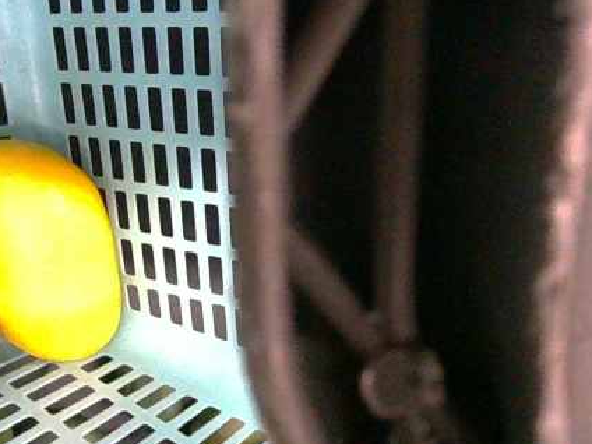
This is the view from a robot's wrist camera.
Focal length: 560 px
By how much does the camera's distance to pixel (145, 356) exceed its distance to pixel (166, 123)?
Answer:
43 millimetres
Need depth of pixel (45, 243) from the camera.
Answer:
280 millimetres
From where this photo was taken, how far away is pixel (62, 411)?
Answer:
279 millimetres
Report the point-to-point distance between pixel (166, 123) and pixel (99, 317).
Answer:
111 millimetres
Find the distance between pixel (205, 346) and the camera.
Answer:
302 millimetres
what is distance between pixel (145, 356) and pixel (45, 243)
Answer:
82 millimetres
What's the depth of pixel (136, 159) in this frame?
Answer:
291 millimetres
